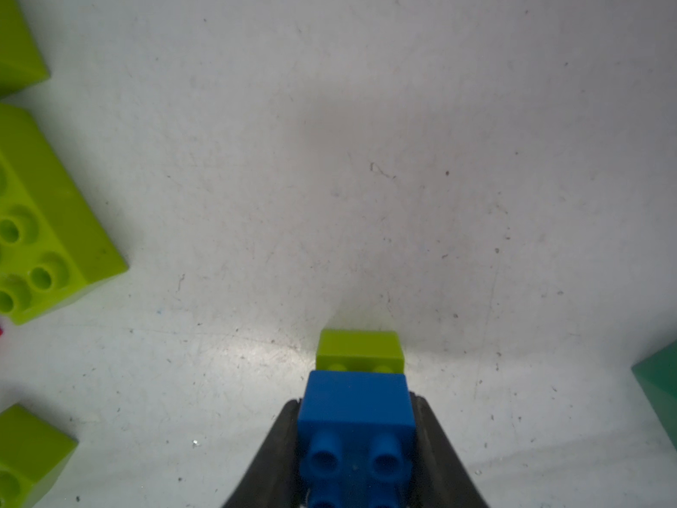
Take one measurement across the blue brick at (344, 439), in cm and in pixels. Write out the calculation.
True size ≈ 3.1 cm
Endpoints: (298, 439), (414, 439)
Apparent size = 414 − 298 = 116 px
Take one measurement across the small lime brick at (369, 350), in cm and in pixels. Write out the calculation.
True size ≈ 3.1 cm
Endpoints: (317, 349), (402, 352)
Apparent size = √((402 − 317)² + (352 − 349)²) = 85 px
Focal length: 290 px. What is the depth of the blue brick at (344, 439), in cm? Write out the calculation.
Distance from the camera = focal length × true size / apparent size = 290 × 3.1 / 116 = 7.8 cm
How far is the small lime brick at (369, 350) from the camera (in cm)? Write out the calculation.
Distance from the camera = focal length × true size / apparent size = 290 × 3.1 / 85 = 10.6 cm
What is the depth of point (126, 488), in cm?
13.3
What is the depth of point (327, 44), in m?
0.100
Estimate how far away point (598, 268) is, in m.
0.114
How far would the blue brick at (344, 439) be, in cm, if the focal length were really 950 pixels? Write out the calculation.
Distance from the camera = focal length × true size / apparent size = 950 × 3.1 / 116 = 25.4 cm
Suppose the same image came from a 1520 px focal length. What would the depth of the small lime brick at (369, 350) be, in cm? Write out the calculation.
Distance from the camera = focal length × true size / apparent size = 1520 × 3.1 / 85 = 55.4 cm
